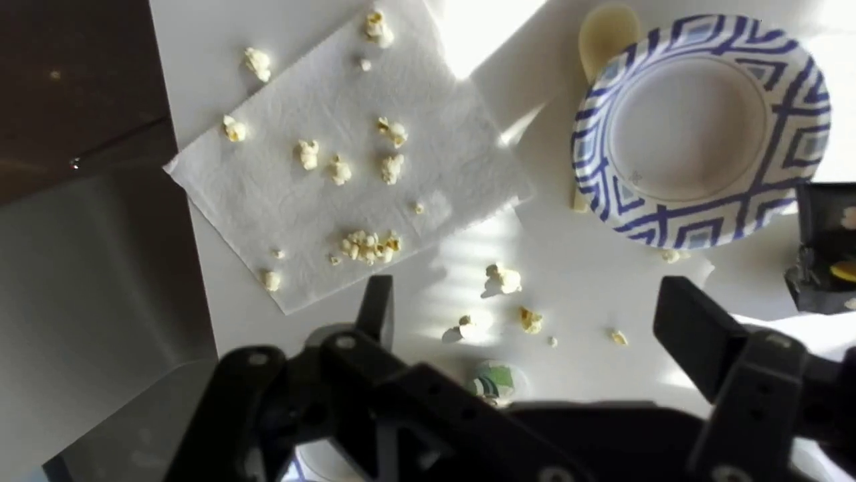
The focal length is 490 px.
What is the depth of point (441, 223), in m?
0.419
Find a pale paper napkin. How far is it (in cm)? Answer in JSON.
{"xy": [455, 160], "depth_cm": 38.9}
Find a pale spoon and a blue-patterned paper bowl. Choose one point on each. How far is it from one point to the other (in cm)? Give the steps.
Pale spoon: at (606, 40), depth ~ 32.1 cm
Blue-patterned paper bowl: at (802, 120), depth ~ 30.3 cm
Gap in the image plane ~ 12.8 cm
Depth gap = 32.1 - 30.3 = 1.8 cm
Straight-line distance = sqrt(gap in the image plane**2 + depth gap**2) = sqrt(12.8**2 + 1.8**2) = 12.9 cm
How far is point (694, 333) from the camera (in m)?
0.138
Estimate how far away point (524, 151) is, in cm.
37.3
